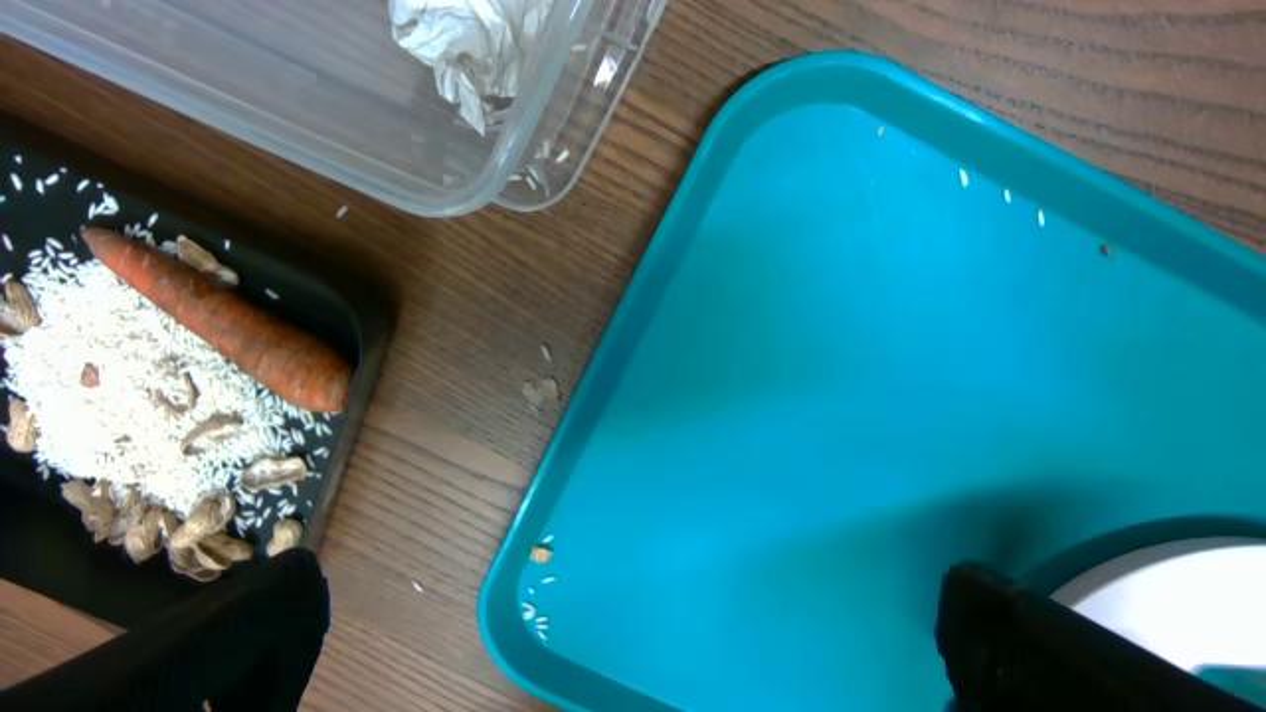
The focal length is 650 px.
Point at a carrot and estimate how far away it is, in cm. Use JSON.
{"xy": [273, 353], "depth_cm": 25.1}
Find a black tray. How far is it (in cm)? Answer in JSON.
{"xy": [82, 572], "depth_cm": 30.5}
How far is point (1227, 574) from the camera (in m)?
0.264
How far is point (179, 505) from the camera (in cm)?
29.7
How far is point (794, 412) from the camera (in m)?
0.268
